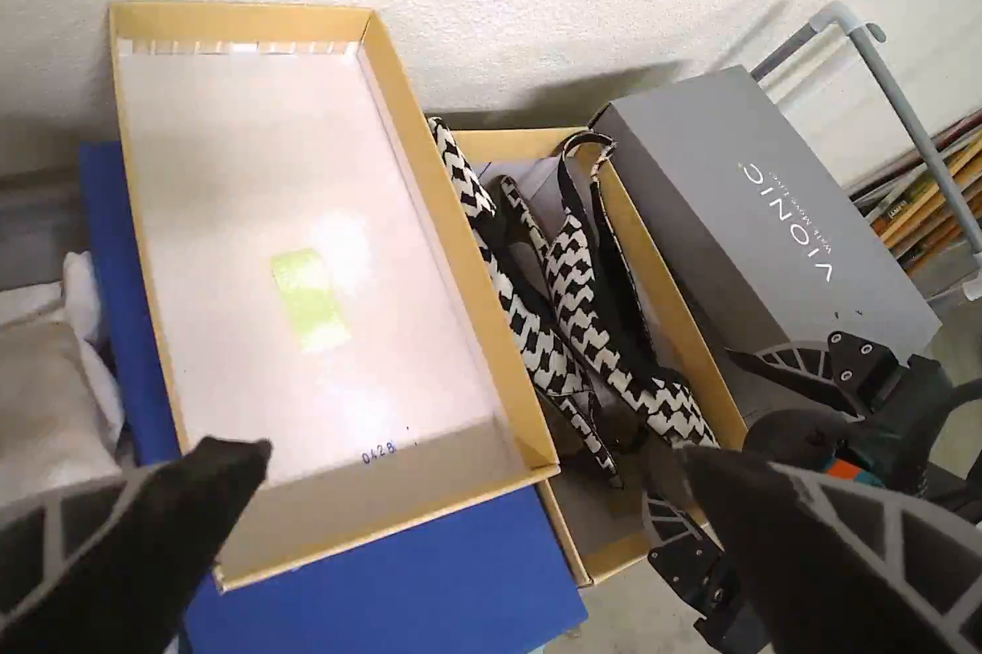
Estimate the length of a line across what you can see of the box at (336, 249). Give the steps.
Actual size ≈ 15.6 cm
Edge pixels: (149, 302), (462, 215)
Size in pixels = sqrt((462 - 149)^2 + (302 - 215)^2) = 325 px
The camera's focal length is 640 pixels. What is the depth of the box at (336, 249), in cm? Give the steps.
Depth = focal length * actual size / size in pixels = 640 * 15.6 / 325 = 30.7 cm
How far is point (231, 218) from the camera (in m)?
0.312
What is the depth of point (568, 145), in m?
0.459
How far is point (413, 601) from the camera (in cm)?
26.8
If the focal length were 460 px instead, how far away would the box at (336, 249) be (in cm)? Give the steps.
Depth = focal length * actual size / size in pixels = 460 * 15.6 / 325 = 22.1 cm
